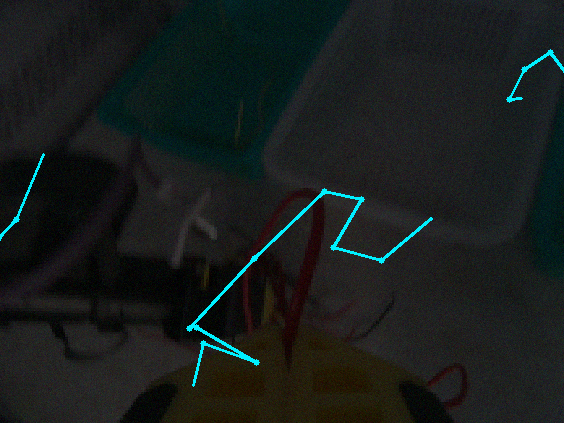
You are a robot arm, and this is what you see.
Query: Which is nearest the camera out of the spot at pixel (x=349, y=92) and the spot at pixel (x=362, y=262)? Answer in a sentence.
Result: Of the spot at pixel (x=349, y=92) and the spot at pixel (x=362, y=262), the camera is closer to the spot at pixel (x=362, y=262).
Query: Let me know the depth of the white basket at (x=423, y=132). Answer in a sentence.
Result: The photo places the white basket at (x=423, y=132) at a depth of 478 mm.
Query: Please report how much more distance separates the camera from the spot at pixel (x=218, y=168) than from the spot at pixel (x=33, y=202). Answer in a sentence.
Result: Relative to the spot at pixel (x=33, y=202), the spot at pixel (x=218, y=168) is further back by 354 mm.
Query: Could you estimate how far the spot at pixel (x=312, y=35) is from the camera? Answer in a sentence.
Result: The camera is separated from the spot at pixel (x=312, y=35) by 587 mm.
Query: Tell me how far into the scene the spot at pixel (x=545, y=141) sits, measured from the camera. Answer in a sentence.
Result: In this image, the depth of the spot at pixel (x=545, y=141) is roughly 331 mm.
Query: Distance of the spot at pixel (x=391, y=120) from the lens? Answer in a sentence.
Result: The camera sees the spot at pixel (x=391, y=120) at a depth of 498 mm.
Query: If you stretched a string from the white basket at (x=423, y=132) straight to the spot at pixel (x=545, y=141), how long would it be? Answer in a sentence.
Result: The direct distance between the white basket at (x=423, y=132) and the spot at pixel (x=545, y=141) works out to 164 mm.
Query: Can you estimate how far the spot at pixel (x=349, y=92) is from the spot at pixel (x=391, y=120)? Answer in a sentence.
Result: The real-world distance between the spot at pixel (x=391, y=120) and the spot at pixel (x=349, y=92) is approximately 75 mm.
